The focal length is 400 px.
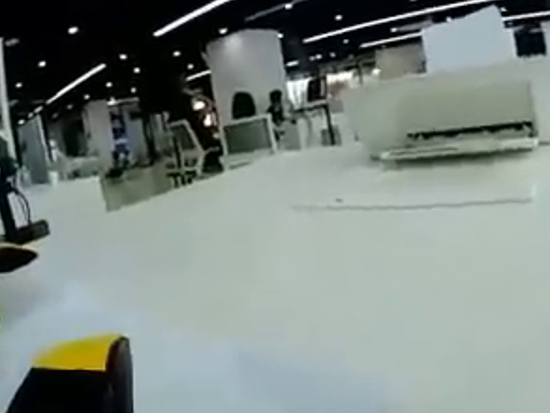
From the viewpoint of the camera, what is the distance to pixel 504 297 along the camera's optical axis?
0.638 ft

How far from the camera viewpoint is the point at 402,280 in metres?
0.253

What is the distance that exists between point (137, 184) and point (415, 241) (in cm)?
543.5

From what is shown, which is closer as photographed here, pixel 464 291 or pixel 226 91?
pixel 464 291

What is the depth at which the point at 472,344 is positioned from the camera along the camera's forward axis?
0.168 meters

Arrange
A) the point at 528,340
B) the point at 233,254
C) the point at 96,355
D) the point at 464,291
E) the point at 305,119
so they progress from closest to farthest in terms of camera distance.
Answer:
1. the point at 96,355
2. the point at 528,340
3. the point at 464,291
4. the point at 233,254
5. the point at 305,119

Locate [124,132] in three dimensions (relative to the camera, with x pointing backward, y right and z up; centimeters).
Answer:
(-523.7, -214.3, 97.9)

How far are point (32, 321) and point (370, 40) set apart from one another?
5.582 meters

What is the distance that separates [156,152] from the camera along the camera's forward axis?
17.035 feet

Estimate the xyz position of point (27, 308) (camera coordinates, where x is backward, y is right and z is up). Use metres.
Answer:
(-0.332, -0.252, -0.107)

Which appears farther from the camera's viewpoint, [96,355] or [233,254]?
[233,254]

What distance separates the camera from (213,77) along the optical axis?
5.508m

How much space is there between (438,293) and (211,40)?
19.456ft

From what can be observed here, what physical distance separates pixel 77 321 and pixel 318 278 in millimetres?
202

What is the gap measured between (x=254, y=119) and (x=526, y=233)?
2.940m

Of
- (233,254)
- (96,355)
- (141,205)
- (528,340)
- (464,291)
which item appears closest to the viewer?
(96,355)

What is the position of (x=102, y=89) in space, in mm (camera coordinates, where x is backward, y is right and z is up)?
(-5142, -2541, 1586)

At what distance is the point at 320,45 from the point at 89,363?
5774mm

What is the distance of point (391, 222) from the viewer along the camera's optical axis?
1.224ft

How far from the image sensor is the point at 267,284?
0.301 meters

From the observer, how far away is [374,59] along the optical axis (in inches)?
201.72

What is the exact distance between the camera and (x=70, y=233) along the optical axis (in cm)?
64.3

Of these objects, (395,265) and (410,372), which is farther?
(395,265)
